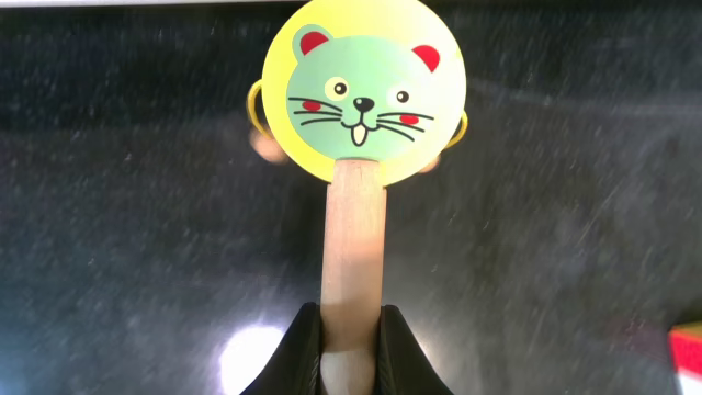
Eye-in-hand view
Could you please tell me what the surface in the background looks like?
Dark, glossy and speckled
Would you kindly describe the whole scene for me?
A dark gripper is holding the wooden handle of a toy with a round yellow head, which shows a green, cat-like animal face with red ears and cheeks. The toy is above a dark, shiny surface with light speckles and a bright reflection. Part of a red and white object shows at the right edge.
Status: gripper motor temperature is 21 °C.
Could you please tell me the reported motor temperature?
21 °C
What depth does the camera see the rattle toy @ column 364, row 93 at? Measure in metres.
Roughly 0.083 m.
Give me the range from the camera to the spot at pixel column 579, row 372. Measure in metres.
Roughly 0.225 m.
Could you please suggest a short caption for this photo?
Gripper holding a cat-faced toy
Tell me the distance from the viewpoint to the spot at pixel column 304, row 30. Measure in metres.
Roughly 0.082 m.
